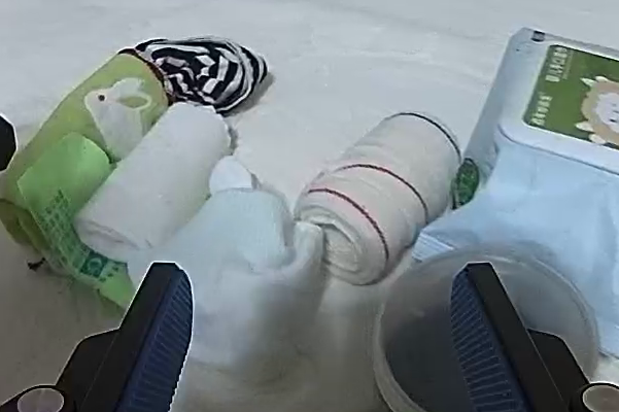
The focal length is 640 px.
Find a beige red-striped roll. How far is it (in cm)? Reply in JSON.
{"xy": [380, 191], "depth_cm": 24.5}
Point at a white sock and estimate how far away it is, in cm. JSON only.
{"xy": [258, 252], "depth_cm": 22.0}
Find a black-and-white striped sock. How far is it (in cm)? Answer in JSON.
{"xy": [207, 68], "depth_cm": 35.2}
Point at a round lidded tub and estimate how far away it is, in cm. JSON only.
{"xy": [422, 344], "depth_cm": 17.6}
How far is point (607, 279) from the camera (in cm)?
20.4
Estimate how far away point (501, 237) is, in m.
0.217
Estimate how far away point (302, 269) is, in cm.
22.3
